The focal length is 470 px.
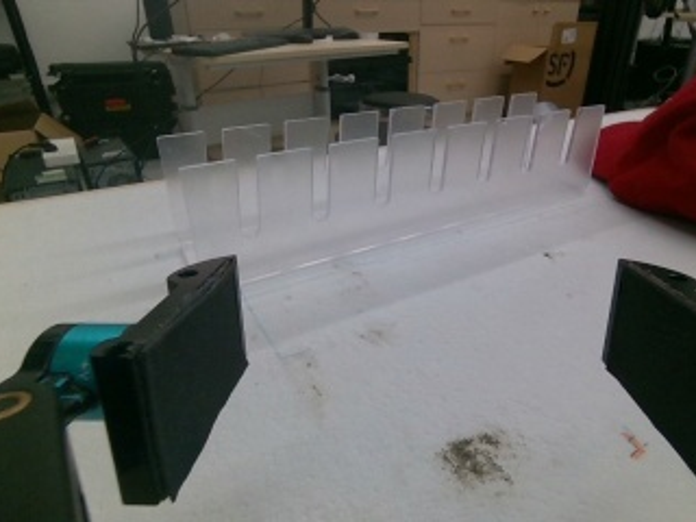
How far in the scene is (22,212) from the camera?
14.23 inches

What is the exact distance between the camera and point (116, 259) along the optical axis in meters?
0.29

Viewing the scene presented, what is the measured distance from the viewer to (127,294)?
257 millimetres

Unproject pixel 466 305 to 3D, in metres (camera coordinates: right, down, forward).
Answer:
(0.060, 0.023, 0.237)

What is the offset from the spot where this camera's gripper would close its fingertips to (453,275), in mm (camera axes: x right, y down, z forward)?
(42, 0, 150)

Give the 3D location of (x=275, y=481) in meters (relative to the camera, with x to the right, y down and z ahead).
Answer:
(-0.023, 0.072, 0.155)

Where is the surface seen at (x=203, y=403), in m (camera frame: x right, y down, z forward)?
(-0.025, 0.025, 0.084)

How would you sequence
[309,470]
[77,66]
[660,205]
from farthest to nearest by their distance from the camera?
1. [77,66]
2. [660,205]
3. [309,470]

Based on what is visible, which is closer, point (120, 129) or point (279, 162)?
point (279, 162)

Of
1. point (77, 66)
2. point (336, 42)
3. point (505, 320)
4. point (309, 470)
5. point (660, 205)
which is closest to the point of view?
point (309, 470)

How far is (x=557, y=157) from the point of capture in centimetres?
33.1

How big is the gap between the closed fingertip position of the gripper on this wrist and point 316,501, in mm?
81

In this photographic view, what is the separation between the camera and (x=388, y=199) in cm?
27.9

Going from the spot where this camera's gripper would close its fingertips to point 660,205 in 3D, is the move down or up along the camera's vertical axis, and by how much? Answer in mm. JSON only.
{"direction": "up", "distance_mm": 47}

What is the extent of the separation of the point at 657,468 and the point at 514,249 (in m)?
0.16

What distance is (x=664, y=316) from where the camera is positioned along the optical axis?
0.08 m

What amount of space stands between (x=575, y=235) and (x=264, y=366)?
21.8 centimetres

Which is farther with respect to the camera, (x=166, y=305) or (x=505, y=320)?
(x=505, y=320)

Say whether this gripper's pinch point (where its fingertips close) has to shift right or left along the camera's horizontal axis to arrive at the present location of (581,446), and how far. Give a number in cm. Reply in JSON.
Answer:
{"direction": "right", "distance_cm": 6.5}

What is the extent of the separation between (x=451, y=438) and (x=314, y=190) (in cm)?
14.6

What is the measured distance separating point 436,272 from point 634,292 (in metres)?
0.17

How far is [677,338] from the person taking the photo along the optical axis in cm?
7.6

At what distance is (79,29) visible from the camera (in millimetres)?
2561

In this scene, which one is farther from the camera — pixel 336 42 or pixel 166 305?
pixel 336 42

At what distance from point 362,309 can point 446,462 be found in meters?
0.09

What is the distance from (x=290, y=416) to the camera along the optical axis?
179 millimetres

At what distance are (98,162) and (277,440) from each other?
5.271 ft
